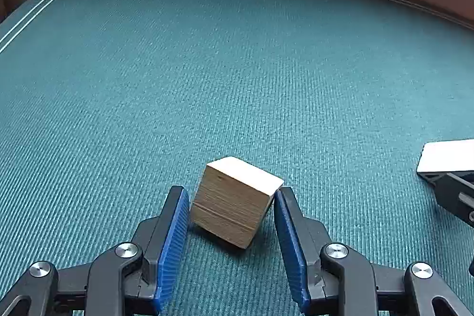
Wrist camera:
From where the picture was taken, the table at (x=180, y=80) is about 191 millimeters away.
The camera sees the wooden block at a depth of 115 millimeters.
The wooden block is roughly 30 millimeters across.
